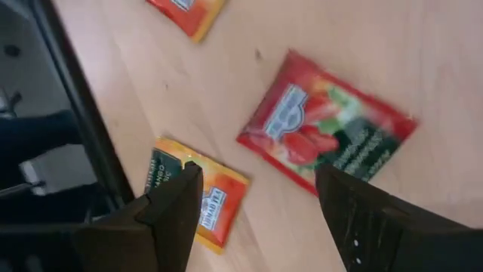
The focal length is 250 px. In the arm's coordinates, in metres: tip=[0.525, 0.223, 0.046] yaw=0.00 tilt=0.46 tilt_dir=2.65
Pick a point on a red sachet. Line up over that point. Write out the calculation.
Red sachet: pixel (325, 132)
Where the gripper would land: (287, 155)
Gap right in the image ≈ 0.022 m
Gap up in the image ≈ 0.015 m
Image right, in the arm's axes = (cos(yaw), sin(yaw)) = (cos(0.00), sin(0.00)) = (1.000, 0.000)
Image up, in the arm's axes = (-sin(yaw), cos(yaw)) = (0.000, 1.000)
Move = gap right · image right + gap up · image up = 0.022 · (1.000, 0.000) + 0.015 · (0.000, 1.000) = (0.022, 0.015) m
Target = tip + move = (0.525, 0.223) + (0.022, 0.015) = (0.547, 0.238) m
Length of the move = √(0.022² + 0.015²) = 0.027 m
Lined up to begin with (within 0.02 m)? 0.027 ≥ 0.02, so no
